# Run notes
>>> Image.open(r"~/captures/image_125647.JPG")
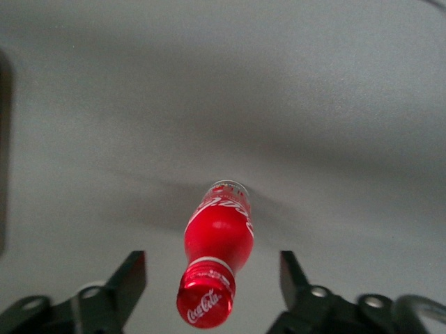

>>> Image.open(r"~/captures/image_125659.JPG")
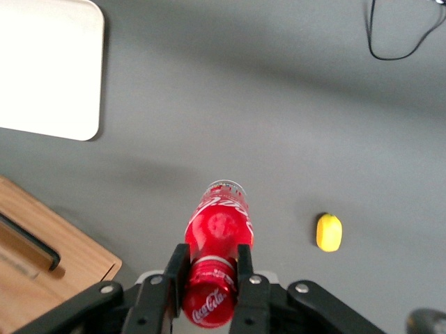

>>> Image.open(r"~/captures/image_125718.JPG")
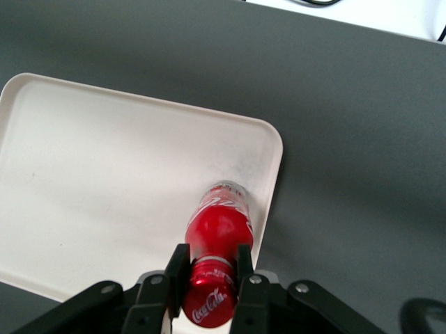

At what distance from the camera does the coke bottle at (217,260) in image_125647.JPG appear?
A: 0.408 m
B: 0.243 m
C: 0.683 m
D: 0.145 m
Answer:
D
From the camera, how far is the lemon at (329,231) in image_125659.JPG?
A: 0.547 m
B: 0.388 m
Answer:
A
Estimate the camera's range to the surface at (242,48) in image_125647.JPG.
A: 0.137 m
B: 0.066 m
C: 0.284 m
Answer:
C
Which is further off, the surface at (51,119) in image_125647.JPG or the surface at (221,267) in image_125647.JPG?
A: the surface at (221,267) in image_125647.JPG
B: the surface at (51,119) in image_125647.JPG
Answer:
B
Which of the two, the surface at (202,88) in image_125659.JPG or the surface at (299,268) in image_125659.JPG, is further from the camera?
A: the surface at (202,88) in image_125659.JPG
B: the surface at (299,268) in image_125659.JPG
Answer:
B
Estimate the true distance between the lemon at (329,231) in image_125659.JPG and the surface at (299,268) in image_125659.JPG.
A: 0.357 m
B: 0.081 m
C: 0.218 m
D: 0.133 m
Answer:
D
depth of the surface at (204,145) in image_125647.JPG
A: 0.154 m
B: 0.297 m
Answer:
B
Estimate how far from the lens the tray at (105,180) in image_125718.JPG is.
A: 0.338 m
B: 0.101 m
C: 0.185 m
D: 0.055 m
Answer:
A
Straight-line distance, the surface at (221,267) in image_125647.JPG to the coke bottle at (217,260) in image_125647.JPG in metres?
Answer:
0.006 m
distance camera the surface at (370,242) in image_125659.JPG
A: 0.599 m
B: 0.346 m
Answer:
A
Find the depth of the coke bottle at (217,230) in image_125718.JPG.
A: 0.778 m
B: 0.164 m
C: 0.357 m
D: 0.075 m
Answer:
B
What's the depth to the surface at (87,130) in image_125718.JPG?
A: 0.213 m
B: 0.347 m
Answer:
B
